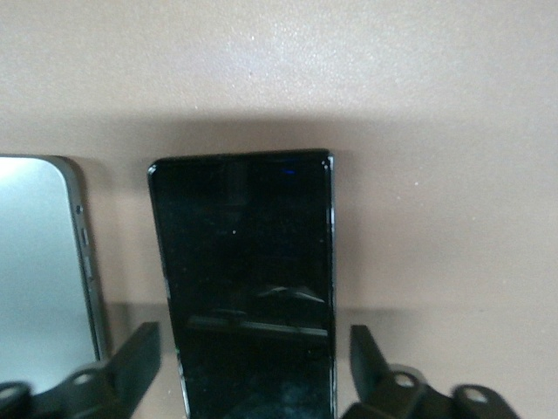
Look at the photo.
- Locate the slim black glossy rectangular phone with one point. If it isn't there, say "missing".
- <244, 289>
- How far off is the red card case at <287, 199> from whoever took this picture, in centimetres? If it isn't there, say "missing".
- missing
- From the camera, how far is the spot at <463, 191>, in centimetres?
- In camera coordinates, the spot at <463, 191> has a depth of 13.4 cm.
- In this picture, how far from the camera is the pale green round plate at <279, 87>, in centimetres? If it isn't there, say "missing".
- missing
